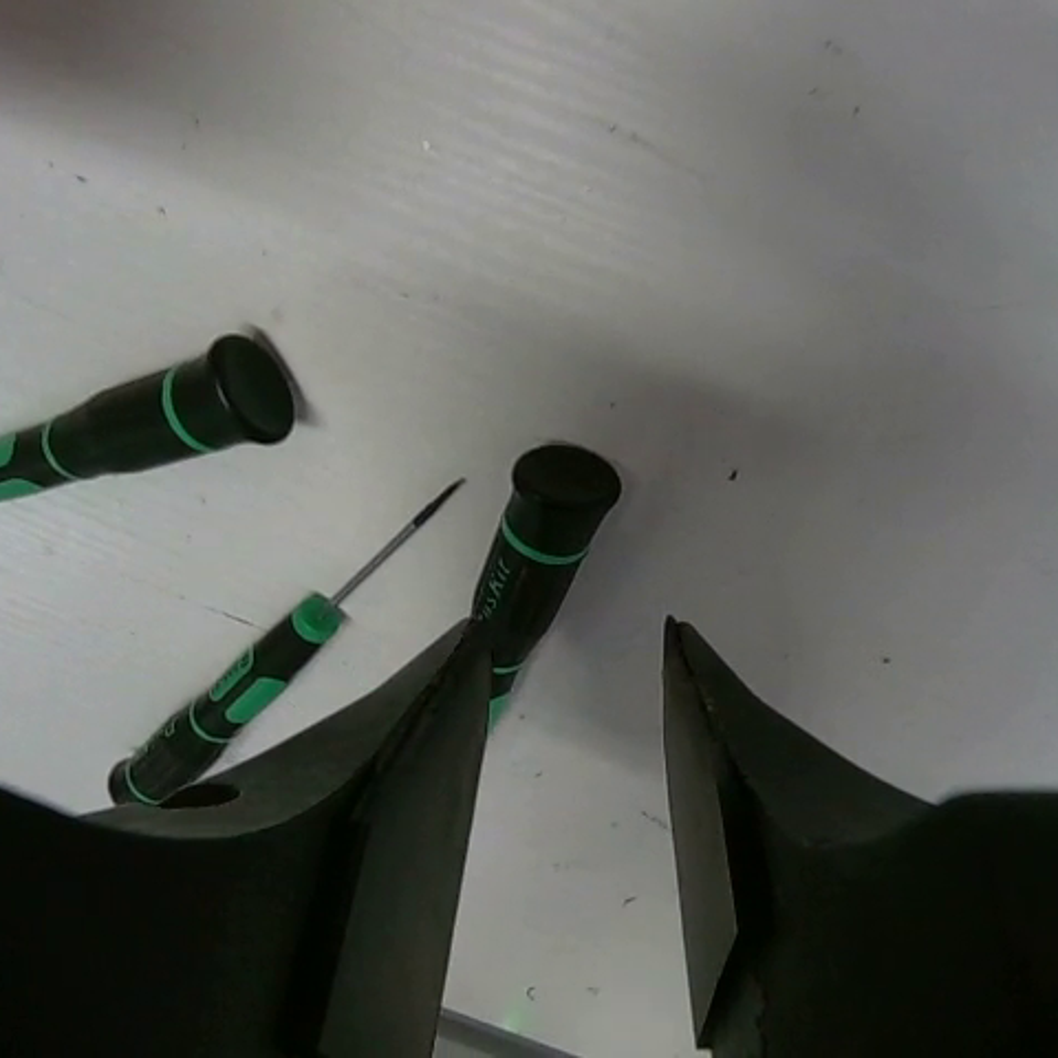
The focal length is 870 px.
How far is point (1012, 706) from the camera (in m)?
0.170
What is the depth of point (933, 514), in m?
0.148
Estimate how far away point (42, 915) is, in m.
0.038
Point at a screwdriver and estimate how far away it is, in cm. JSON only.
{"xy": [563, 497], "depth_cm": 14.5}
